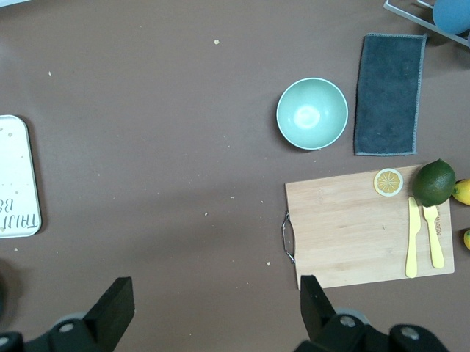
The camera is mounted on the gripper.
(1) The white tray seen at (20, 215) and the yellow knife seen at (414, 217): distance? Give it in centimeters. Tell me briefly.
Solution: About 84.4 centimetres, straight-line.
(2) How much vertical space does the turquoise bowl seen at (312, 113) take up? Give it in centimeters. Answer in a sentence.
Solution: It's 4.1 centimetres tall.
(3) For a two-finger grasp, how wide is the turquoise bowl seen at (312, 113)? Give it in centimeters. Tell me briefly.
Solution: Around 13.2 centimetres, I'd say.
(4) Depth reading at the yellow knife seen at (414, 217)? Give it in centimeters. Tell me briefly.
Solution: Around 58.1 centimetres.
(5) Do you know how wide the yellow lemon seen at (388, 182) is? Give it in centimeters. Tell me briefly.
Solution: Just about 5.8 centimetres.
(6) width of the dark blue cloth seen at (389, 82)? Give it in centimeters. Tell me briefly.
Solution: About 12.4 centimetres, judging by the image.
